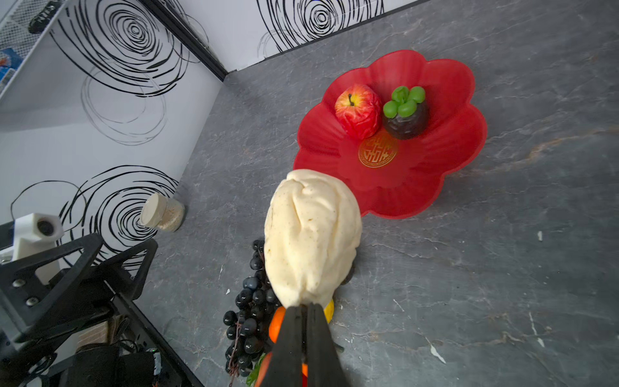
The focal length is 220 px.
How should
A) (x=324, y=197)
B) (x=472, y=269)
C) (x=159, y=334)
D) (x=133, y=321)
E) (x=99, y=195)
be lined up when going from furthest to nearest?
(x=99, y=195) → (x=133, y=321) → (x=159, y=334) → (x=472, y=269) → (x=324, y=197)

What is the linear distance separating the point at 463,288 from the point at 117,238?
0.795 meters

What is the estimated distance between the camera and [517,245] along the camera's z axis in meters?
0.219

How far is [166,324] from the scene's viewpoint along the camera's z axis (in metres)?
0.460

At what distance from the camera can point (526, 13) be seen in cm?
29.5

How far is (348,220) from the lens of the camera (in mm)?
117

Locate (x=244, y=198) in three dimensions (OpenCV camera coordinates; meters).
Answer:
(-0.126, 0.013, 0.472)

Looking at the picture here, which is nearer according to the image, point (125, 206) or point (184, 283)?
point (184, 283)

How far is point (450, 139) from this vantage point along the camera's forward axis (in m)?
0.266

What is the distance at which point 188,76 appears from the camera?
72.4 centimetres

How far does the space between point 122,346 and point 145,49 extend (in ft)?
2.387

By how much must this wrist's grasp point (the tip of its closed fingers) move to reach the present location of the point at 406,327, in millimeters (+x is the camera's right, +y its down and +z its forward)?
(118, 92, 149)

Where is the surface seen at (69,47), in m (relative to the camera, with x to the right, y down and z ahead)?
(-0.551, -0.321, 0.512)

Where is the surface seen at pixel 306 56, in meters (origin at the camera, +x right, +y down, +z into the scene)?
(0.010, -0.316, 0.539)

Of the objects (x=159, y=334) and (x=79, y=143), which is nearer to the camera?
(x=159, y=334)

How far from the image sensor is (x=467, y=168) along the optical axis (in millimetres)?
267

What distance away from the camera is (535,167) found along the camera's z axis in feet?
0.763

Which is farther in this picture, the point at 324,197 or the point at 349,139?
the point at 349,139

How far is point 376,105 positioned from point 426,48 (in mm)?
159

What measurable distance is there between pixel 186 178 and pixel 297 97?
399 mm

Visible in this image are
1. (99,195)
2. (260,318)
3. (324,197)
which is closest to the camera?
(324,197)

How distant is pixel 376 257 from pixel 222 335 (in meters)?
0.291

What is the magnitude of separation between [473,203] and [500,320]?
0.369 feet

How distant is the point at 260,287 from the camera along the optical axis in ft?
1.063

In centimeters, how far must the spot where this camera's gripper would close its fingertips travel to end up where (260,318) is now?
24.2

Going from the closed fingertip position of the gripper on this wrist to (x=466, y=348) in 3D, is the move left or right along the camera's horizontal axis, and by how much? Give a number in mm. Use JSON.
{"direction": "right", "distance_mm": 162}

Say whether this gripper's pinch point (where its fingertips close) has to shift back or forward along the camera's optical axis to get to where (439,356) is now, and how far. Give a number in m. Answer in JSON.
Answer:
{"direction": "forward", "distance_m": 0.126}
